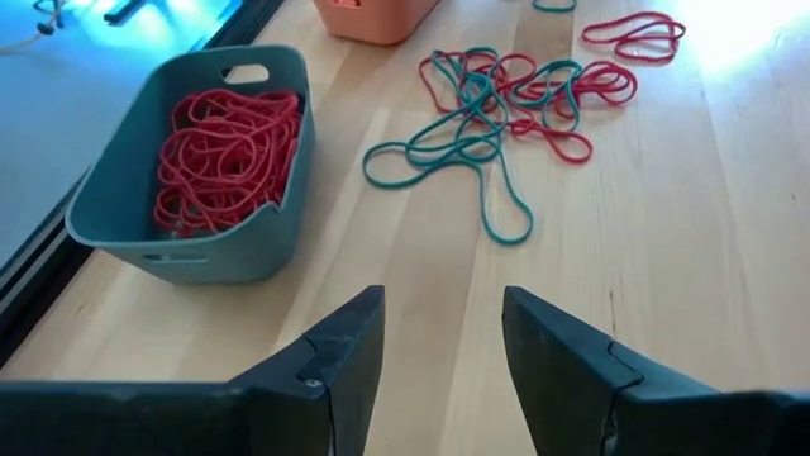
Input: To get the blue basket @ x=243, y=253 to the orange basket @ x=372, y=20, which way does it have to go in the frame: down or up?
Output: up
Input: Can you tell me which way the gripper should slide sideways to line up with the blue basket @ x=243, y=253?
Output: left
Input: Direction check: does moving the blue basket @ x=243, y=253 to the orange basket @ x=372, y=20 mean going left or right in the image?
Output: right
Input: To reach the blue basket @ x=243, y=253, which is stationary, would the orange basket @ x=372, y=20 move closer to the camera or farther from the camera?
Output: closer
